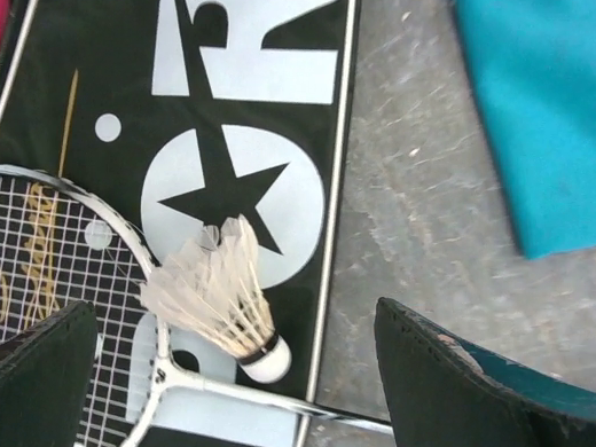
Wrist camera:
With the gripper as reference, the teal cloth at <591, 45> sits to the right.
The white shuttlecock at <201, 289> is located 8 cm from the end effector's fingertips.
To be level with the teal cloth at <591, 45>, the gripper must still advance 14 cm.
